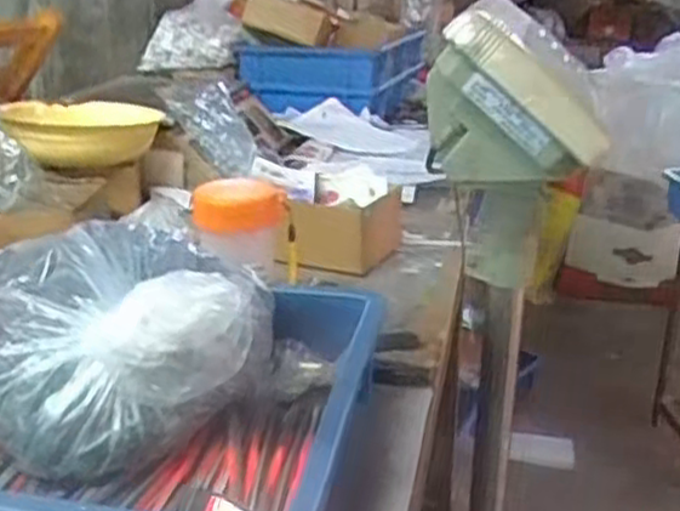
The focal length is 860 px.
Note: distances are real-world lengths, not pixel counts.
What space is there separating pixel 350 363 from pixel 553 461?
3.844 feet

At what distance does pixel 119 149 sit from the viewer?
103.6 centimetres

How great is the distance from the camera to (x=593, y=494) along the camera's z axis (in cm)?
156.4

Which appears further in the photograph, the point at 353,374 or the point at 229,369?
the point at 353,374

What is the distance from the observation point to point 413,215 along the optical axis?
1.078 m

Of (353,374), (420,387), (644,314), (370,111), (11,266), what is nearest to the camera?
(11,266)

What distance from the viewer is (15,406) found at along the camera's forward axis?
451mm

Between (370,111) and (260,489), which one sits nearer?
(260,489)

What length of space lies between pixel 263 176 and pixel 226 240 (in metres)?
0.245

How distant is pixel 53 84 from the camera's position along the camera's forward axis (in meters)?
1.609

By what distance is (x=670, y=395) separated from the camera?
5.714 feet

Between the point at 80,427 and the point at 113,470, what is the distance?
0.029 metres

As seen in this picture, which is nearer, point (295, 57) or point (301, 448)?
point (301, 448)

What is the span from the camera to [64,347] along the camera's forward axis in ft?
1.499

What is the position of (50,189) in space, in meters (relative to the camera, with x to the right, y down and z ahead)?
(-0.305, -0.069, 0.903)

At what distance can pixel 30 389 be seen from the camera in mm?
453

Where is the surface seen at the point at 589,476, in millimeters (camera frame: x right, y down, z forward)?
(466, 412, 1622)

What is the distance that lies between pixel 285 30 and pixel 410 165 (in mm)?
480

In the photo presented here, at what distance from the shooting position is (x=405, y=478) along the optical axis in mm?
545

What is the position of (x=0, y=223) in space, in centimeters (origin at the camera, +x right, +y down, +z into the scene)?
(-34.4, -3.2, 86.8)

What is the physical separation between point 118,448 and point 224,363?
70 mm

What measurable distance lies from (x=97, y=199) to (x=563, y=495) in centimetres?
104.2

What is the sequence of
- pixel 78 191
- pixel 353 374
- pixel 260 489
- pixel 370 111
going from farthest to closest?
pixel 370 111, pixel 78 191, pixel 353 374, pixel 260 489
